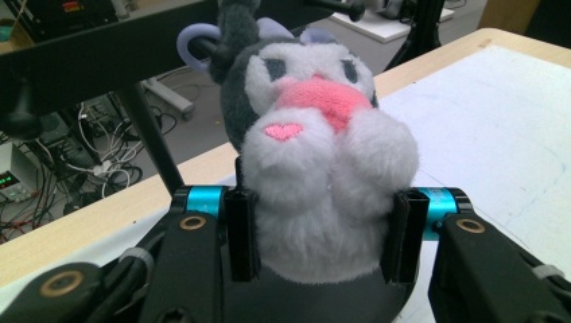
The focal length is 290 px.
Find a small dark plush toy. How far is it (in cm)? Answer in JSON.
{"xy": [326, 150], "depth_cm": 7.4}
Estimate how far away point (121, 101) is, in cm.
14.1
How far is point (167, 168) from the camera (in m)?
0.179
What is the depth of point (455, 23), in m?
2.054
